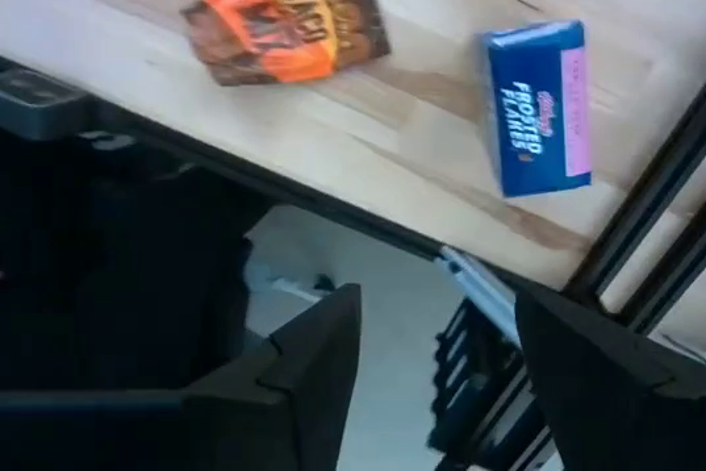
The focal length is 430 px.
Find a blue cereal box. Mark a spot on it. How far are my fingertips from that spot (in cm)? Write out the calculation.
Where the fingertips would meet: at (448, 306), depth ≈ 10.9 cm
Blue cereal box: at (534, 55), depth ≈ 25.5 cm
Forward = object depth - fingertip depth = 25.5 - 10.9 = 14.6 cm
Right of the fingertips ≈ 6.6 cm
Down from the fingertips ≈ -12.5 cm
Distance = sqrt(forward^2 + right^2 + down^2) = sqrt(14.6^2 + 6.6^2 + (-12.5)^2) = 20.3 cm
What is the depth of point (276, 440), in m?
0.054
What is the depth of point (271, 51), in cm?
28.3
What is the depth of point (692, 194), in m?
0.308
